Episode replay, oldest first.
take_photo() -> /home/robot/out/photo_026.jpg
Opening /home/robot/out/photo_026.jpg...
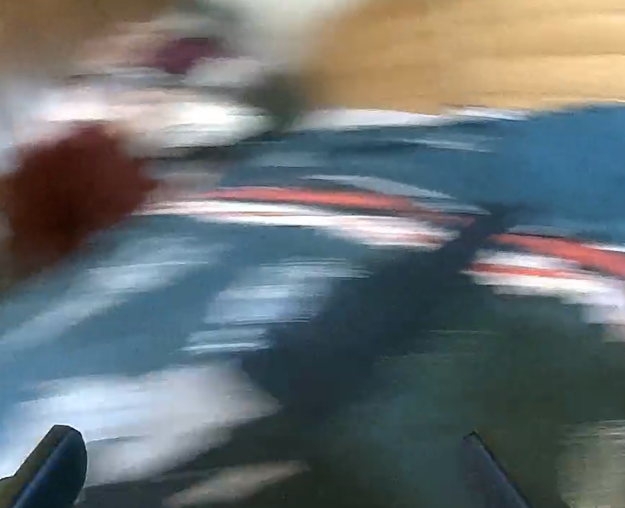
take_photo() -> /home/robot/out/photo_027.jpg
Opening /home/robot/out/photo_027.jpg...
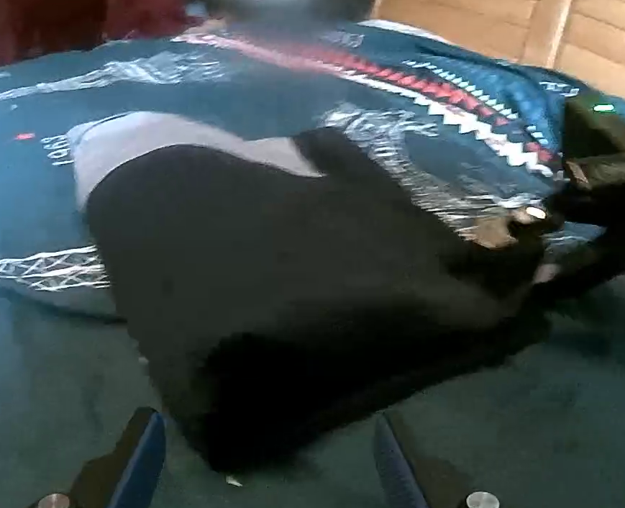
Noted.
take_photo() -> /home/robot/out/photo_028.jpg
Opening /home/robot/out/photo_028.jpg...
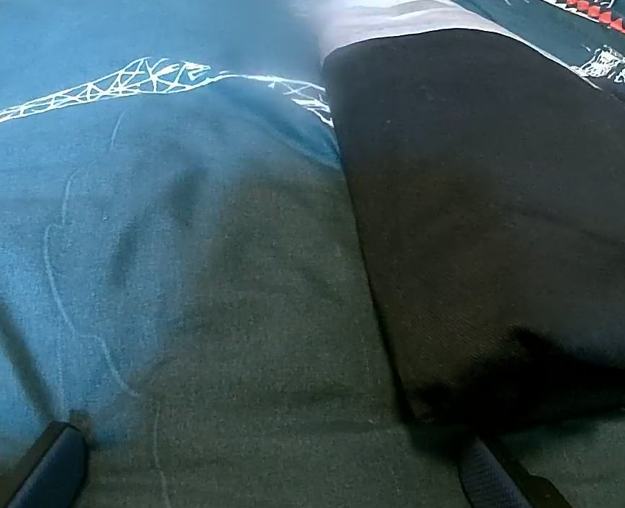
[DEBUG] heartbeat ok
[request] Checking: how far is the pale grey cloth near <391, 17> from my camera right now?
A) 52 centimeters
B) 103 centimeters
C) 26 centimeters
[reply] C
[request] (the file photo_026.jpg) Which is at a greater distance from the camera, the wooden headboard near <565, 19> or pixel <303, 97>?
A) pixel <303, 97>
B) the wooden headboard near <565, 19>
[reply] A
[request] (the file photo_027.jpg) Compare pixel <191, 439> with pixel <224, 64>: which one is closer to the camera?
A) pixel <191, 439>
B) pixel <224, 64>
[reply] A
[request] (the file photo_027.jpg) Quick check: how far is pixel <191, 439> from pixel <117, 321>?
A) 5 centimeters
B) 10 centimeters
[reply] B
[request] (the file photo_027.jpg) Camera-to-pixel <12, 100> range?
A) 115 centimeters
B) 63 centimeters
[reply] B
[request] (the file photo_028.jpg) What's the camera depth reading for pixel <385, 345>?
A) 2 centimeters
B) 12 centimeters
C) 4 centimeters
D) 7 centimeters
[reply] B
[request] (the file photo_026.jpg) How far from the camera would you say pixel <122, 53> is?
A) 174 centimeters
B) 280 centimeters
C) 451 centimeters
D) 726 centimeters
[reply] A
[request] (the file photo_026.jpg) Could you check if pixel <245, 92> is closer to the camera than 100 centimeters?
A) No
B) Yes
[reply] A
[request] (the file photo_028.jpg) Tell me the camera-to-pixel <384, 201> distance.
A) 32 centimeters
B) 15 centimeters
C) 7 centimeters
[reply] B
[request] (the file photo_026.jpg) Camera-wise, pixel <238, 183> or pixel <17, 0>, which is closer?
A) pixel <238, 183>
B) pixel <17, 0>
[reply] A
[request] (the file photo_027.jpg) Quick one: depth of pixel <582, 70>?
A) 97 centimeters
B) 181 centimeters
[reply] A
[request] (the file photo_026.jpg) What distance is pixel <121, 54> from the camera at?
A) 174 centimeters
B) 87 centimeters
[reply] A
